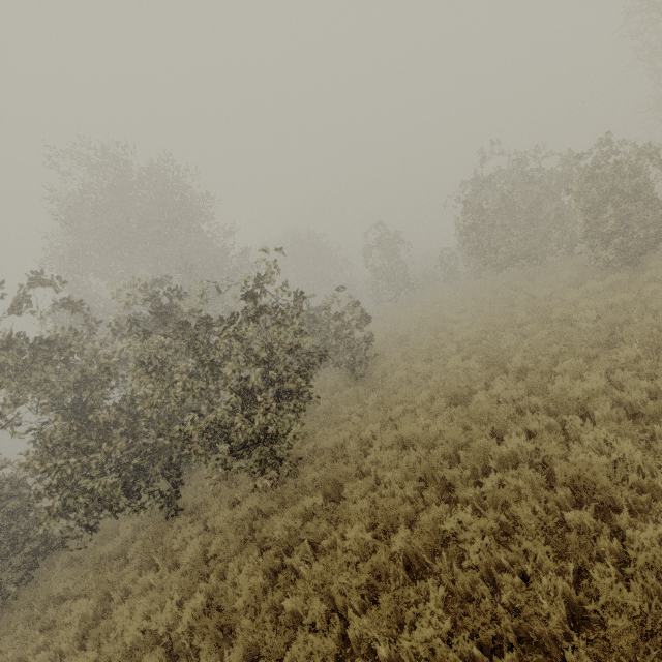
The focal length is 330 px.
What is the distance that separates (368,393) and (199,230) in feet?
51.7

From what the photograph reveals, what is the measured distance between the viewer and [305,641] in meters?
4.63

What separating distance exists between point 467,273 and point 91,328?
74.0 ft

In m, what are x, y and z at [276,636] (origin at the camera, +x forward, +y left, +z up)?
(4.67, 0.77, -4.31)

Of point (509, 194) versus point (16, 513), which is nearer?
point (16, 513)

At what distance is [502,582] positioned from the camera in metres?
4.03

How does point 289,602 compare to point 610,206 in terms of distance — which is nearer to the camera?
point 289,602

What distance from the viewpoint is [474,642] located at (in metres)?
3.64

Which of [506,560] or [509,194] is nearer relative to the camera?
[506,560]

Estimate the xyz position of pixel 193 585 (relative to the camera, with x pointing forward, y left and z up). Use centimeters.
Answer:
(652, 270, -503)

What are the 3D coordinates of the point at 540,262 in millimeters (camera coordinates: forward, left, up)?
(17609, -11143, 3659)

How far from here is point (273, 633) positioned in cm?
464

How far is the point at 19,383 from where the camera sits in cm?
761

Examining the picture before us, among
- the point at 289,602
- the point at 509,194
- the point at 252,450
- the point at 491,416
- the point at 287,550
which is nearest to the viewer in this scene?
the point at 289,602

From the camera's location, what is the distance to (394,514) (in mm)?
5973

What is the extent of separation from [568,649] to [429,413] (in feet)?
18.1

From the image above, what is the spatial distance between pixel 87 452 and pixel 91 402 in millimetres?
1329

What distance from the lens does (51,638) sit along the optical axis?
6.86m

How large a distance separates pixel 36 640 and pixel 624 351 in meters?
14.0

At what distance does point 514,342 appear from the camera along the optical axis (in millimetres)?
10328

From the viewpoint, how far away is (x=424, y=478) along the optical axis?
6.27 metres

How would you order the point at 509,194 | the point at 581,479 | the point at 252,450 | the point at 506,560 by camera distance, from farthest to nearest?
the point at 509,194, the point at 252,450, the point at 581,479, the point at 506,560

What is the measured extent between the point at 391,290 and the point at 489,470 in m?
24.0
